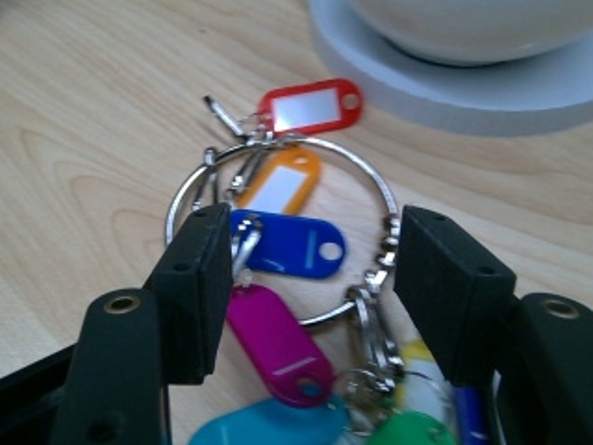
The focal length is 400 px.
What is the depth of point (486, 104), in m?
0.165
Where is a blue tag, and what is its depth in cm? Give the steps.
Location: (301, 247)
Opposite edges: (283, 272), (291, 215)
Apparent size = sqrt((291 - 283)**2 + (272 - 215)**2) = 58 px
Actual size ~ 2.1 cm
Distance from the camera = focal length * actual size / apparent size = 400 * 2.1 / 58 = 14.5 cm
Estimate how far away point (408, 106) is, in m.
0.176
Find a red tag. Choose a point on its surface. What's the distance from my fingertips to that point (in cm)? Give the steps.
Where the fingertips would meet: pixel (314, 245), depth ~ 11.2 cm
Red tag: pixel (312, 108), depth ~ 17.9 cm
Forward = object depth - fingertip depth = 17.9 - 11.2 = 6.7 cm
Right of the fingertips ~ 0.4 cm
Down from the fingertips ~ -5.7 cm
Total distance = sqrt(forward**2 + right**2 + down**2) = sqrt(6.7**2 + 0.4**2 + (-5.7)**2) = 8.8 cm
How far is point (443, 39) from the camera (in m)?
0.147
